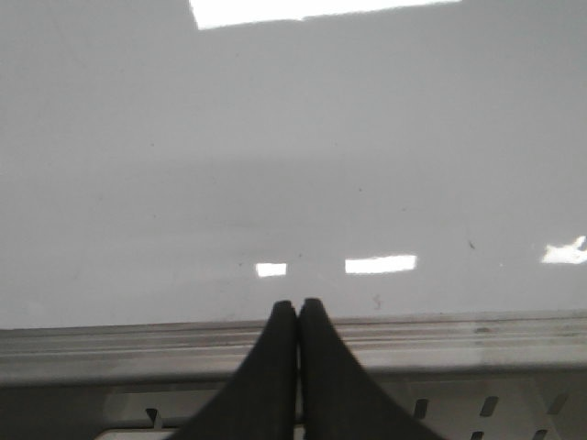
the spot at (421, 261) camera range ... 168mm
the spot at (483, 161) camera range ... 169mm
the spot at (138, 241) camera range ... 170mm
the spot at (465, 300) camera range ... 166mm
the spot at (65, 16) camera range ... 175mm
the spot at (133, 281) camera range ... 169mm
